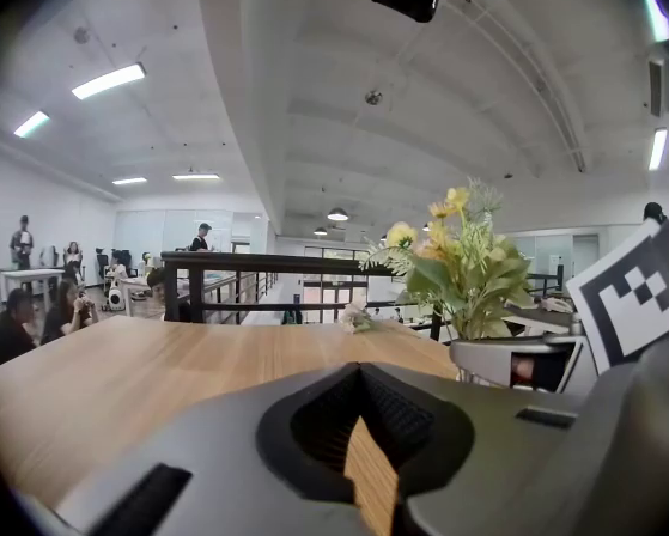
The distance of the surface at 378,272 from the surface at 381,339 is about 0.4 m.
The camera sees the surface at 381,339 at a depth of 0.6 m.
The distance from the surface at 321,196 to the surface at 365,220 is 1.6 m.
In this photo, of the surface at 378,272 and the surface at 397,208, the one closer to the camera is the surface at 378,272.
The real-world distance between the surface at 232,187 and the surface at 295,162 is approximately 1.8 m.
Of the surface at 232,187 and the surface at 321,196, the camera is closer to the surface at 232,187.
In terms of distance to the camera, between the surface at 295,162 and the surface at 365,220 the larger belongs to the surface at 365,220.
